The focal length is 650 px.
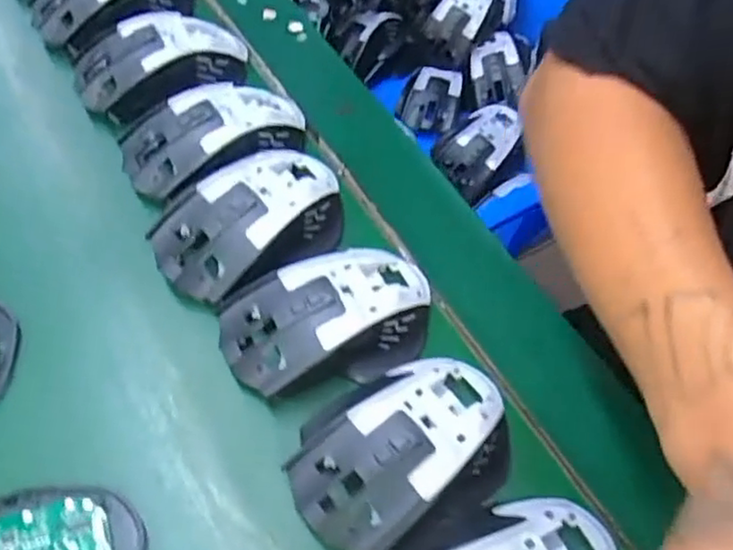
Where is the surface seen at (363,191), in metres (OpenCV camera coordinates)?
(-0.003, -0.050, 0.408)

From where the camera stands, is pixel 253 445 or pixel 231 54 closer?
pixel 253 445

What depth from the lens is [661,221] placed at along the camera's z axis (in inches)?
10.74

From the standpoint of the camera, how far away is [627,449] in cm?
32.7

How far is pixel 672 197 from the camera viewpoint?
11.03 inches

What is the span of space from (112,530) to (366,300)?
163 mm

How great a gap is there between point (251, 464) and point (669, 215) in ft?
0.711

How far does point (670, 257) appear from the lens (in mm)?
262

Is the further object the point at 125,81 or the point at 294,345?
the point at 125,81

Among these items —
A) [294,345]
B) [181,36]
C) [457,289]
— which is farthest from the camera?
[181,36]

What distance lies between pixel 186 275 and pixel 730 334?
252 mm

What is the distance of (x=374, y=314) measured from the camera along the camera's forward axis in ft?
1.075

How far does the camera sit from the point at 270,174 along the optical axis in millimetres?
366

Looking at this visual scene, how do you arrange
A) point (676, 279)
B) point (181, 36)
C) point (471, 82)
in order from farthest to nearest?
point (471, 82), point (181, 36), point (676, 279)

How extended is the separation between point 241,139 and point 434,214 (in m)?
0.122

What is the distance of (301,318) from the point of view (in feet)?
1.044

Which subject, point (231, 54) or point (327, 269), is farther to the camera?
point (231, 54)

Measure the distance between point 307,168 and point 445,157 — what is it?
33.9 centimetres

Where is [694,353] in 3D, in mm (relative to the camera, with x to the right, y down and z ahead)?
(118, 29, 243)

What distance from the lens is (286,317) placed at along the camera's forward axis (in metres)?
0.319

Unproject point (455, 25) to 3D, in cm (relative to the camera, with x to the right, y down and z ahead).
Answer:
(9.6, -27.4, 75.5)

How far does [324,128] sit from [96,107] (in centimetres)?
14.6

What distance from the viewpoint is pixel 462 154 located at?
694 millimetres
